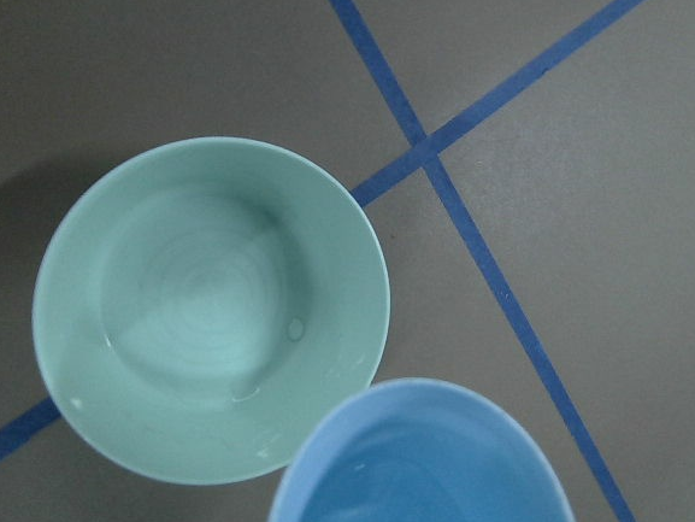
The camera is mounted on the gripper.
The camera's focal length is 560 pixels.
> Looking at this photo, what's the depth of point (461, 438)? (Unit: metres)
0.145
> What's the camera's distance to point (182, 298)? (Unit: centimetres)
22.6
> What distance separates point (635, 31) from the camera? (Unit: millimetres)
308
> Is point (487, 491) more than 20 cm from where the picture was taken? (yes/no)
No
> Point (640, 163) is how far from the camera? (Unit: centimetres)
31.5
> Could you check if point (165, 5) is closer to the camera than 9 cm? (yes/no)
No
